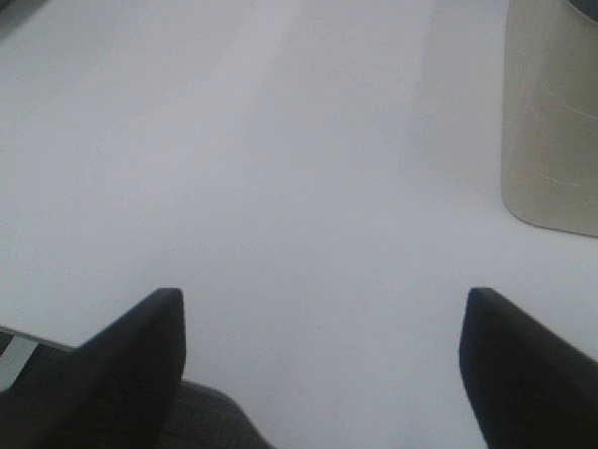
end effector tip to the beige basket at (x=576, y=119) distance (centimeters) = 26
